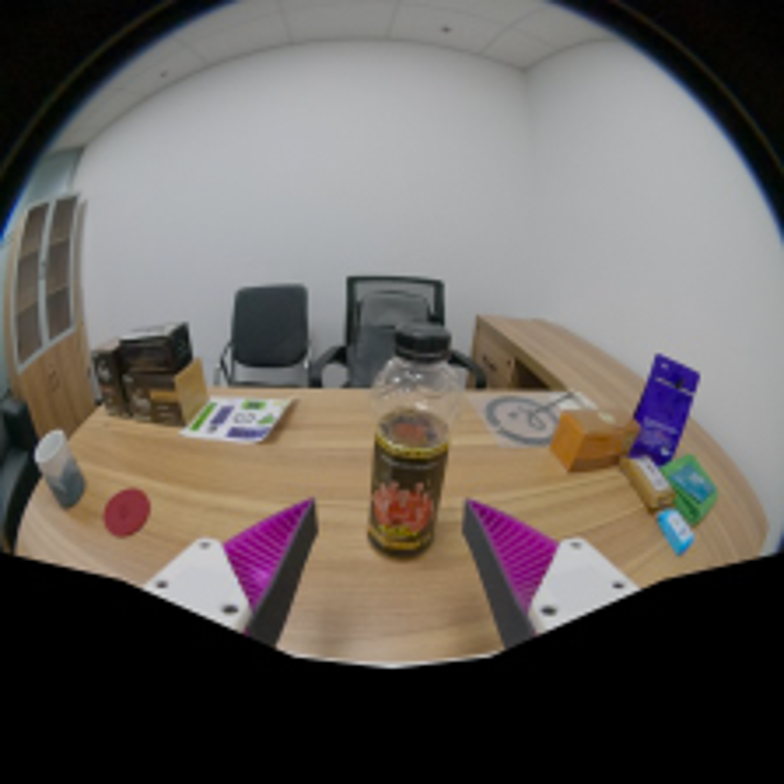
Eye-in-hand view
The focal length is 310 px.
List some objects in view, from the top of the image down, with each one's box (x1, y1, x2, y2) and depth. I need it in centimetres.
black office chair: [308, 276, 486, 388], 115.9 cm
black office chair: [220, 284, 312, 385], 134.2 cm
wooden cabinet: [472, 315, 550, 388], 113.6 cm
clear plastic bottle: [368, 322, 462, 556], 20.6 cm
black and brown box: [119, 322, 192, 374], 38.4 cm
black and brown box: [122, 357, 210, 427], 42.0 cm
orange box: [550, 410, 640, 472], 37.9 cm

